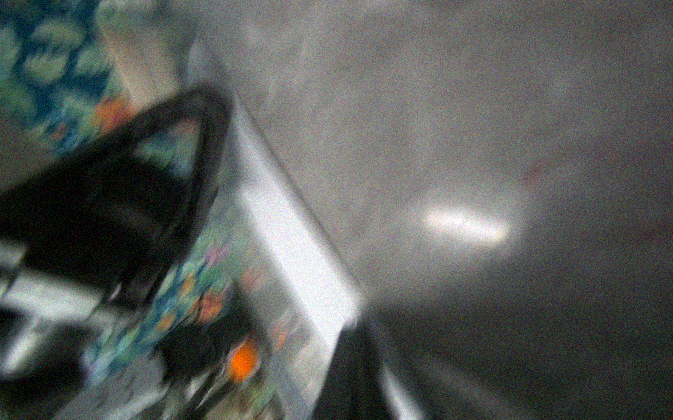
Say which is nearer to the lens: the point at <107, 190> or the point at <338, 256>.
the point at <338, 256>
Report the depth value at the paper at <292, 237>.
0.119m
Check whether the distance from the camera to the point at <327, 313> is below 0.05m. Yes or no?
no
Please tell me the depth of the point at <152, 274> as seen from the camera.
0.126m
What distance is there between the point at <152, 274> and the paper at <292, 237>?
0.081m
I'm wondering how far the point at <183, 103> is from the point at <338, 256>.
0.101m
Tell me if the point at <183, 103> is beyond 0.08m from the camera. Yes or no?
yes
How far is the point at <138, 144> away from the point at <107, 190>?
0.026m
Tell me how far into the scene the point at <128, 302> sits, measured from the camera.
0.118m
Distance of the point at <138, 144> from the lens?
0.114m
